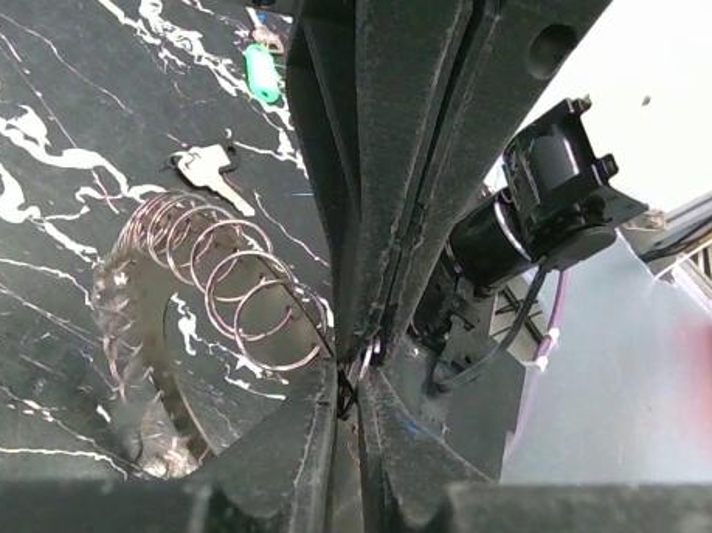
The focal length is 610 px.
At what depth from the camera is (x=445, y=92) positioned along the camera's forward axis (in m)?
0.114

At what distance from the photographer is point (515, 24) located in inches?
4.12

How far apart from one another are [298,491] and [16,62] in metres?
0.332

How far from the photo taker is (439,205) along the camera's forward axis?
0.409ft

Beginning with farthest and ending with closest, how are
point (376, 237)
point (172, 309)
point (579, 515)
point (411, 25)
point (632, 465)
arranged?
1. point (632, 465)
2. point (172, 309)
3. point (376, 237)
4. point (411, 25)
5. point (579, 515)

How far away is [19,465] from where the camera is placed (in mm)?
239

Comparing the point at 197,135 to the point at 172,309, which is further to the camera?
the point at 197,135

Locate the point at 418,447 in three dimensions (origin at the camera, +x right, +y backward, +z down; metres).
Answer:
(0.009, -0.089, 0.027)

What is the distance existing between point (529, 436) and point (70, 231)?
338mm

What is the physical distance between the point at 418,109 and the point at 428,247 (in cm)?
3.0

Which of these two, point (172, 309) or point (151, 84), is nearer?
point (172, 309)

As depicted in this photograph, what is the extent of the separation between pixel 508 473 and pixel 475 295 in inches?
5.26

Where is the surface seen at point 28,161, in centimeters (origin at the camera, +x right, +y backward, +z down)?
(-16.3, -30.3, -5.2)

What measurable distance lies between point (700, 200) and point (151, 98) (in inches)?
23.78

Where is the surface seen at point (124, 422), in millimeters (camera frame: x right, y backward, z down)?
(-105, -272, 71)

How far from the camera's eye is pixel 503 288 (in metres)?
0.489

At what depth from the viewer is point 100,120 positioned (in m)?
0.341

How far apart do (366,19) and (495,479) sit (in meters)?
0.074

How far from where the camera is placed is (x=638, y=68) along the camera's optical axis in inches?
13.92

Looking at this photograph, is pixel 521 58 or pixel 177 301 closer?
pixel 521 58

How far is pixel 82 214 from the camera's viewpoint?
0.308 m

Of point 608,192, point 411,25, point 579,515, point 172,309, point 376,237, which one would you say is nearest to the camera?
point 579,515

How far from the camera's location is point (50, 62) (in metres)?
0.338
